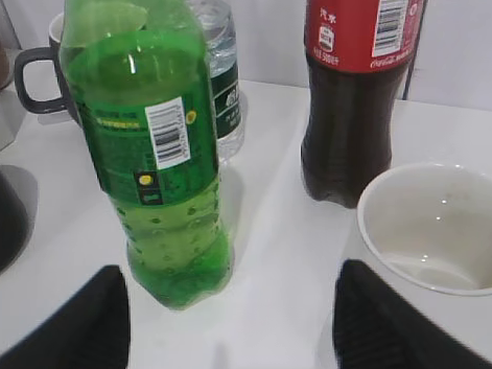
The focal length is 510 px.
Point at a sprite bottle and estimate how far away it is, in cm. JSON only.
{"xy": [133, 53], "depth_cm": 19.2}
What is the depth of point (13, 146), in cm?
42.2
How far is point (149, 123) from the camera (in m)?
0.21
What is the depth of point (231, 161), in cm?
39.3
